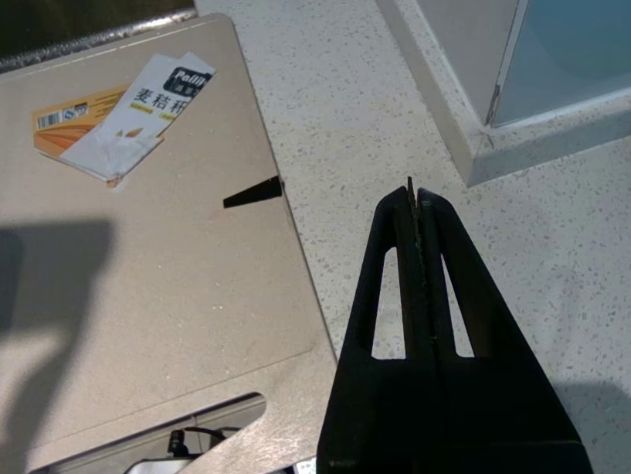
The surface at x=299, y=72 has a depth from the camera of 0.43m.
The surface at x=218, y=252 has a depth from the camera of 0.37m.
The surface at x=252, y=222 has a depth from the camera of 0.38m.
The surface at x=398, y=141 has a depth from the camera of 0.39m.
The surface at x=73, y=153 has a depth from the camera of 0.43m.
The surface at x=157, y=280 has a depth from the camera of 0.37m.
